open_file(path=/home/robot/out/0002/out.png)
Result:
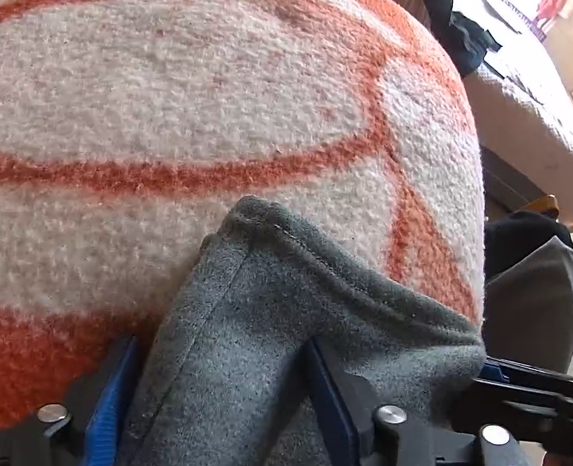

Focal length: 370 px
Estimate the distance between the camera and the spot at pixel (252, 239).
12 centimetres.
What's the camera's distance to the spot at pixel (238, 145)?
14 centimetres.
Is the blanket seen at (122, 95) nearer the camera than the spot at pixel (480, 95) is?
Yes.
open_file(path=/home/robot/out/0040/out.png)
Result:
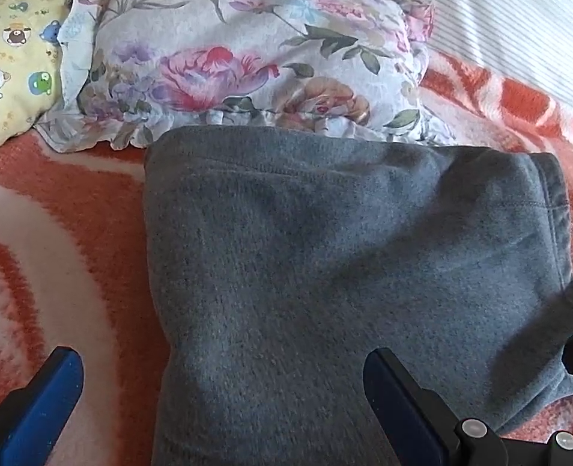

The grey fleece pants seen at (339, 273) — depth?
21 centimetres.
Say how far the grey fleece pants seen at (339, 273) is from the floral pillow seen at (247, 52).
25 centimetres.
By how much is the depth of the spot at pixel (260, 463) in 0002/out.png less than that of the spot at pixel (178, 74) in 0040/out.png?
22 centimetres.
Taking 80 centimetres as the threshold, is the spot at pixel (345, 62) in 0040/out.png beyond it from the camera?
No.
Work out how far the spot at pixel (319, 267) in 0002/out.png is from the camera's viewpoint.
12 centimetres.
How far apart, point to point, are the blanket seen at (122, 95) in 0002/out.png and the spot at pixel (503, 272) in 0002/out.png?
46 centimetres.
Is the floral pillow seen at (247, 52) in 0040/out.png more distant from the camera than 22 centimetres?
Yes.
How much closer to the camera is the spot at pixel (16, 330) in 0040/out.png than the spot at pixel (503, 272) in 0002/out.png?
23 centimetres.
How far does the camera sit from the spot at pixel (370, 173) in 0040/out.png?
23 centimetres.
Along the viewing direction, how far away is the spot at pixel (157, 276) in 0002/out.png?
11 centimetres.
